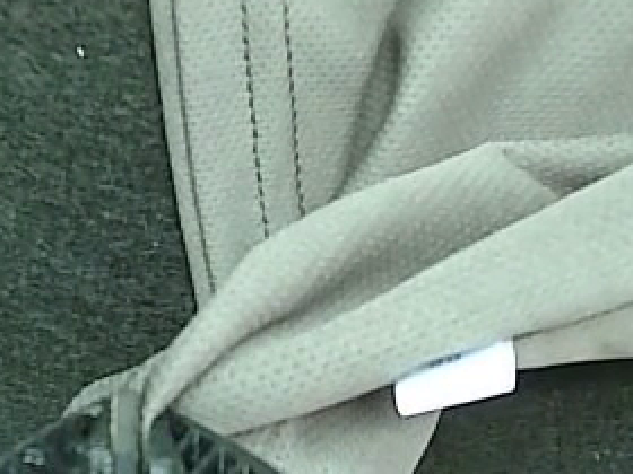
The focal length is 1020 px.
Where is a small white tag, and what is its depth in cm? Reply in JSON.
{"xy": [457, 384], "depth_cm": 15.0}
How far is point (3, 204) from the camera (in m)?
0.171
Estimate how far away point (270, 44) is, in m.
0.151
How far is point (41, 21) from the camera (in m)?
0.162
